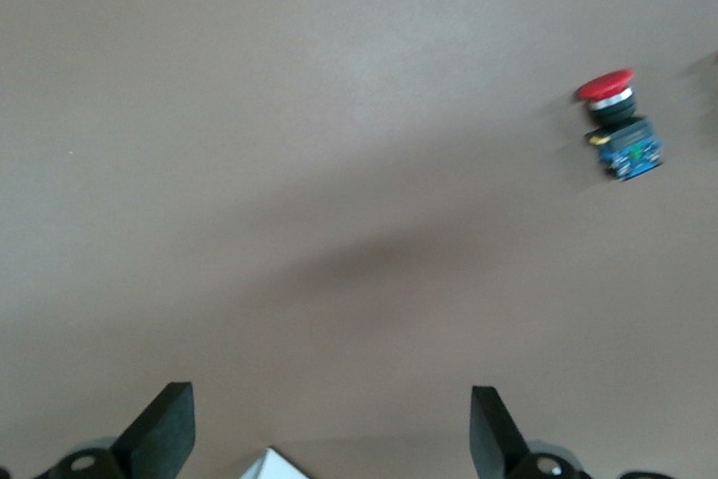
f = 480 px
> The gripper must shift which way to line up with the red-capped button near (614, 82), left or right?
right
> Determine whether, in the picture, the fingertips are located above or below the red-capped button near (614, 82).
below
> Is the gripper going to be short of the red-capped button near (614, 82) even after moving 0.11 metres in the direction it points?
yes
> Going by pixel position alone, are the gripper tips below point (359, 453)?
no
